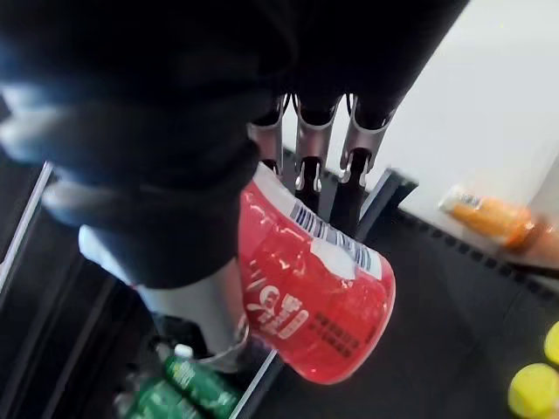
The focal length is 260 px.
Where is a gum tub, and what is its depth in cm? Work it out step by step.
Position in the image: (318, 305)
Edge pixels: (256, 336), (337, 231)
Apparent span = sqrt((337 - 256)**2 + (336 - 231)**2) = 133 px
True span ~ 5.1 cm
Depth = focal length * true span / apparent span = 260 * 5.1 / 133 = 10.0 cm
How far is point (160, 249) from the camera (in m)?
0.06
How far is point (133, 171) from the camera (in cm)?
4.9
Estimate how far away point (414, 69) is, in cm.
7.6
